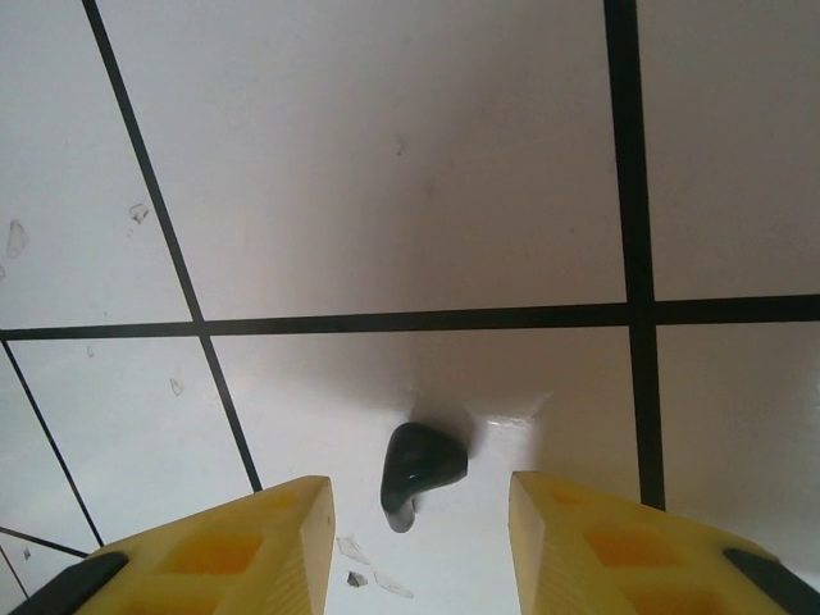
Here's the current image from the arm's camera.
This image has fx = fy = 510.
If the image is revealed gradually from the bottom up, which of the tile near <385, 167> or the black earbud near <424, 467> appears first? the black earbud
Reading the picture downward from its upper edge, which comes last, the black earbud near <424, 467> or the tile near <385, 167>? the black earbud
